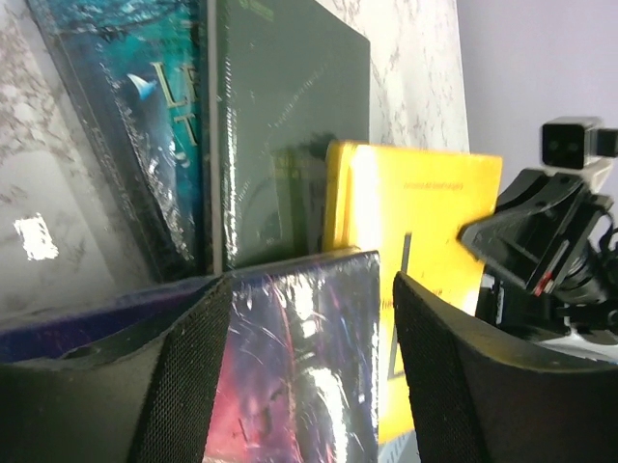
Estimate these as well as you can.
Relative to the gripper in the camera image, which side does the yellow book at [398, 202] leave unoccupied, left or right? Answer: left
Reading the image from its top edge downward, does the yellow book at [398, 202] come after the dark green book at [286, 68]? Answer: yes
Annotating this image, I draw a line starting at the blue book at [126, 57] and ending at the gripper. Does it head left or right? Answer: right
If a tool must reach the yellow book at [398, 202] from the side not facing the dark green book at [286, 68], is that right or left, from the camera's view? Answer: right
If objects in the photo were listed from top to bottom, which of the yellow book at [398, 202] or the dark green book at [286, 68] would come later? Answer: the yellow book
